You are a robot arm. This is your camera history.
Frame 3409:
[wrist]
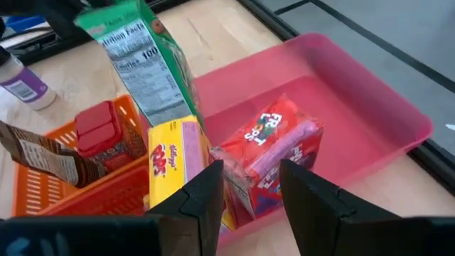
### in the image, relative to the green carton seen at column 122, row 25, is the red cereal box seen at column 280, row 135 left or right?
right

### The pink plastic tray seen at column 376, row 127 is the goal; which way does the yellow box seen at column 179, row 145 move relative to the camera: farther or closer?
farther

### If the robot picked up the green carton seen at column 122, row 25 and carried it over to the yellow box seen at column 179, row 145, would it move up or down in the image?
down

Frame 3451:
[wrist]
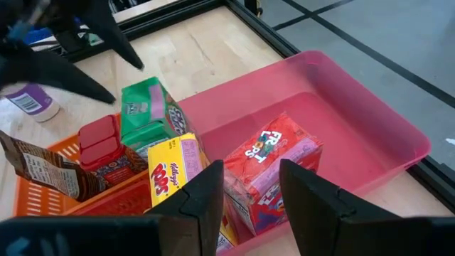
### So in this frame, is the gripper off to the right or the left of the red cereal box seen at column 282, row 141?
left

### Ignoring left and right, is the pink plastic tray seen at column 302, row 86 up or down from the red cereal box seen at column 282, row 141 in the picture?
up

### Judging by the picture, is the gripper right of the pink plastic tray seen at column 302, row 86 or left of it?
left

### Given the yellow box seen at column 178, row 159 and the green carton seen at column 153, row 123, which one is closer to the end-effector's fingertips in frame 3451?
yellow box

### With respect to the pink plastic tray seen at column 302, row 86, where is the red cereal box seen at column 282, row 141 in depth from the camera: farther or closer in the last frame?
closer

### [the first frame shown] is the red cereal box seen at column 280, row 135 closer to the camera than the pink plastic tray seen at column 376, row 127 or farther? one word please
closer

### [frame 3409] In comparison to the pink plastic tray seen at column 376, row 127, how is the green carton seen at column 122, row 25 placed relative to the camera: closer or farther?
closer

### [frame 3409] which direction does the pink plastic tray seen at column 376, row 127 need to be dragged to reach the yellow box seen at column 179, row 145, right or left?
left

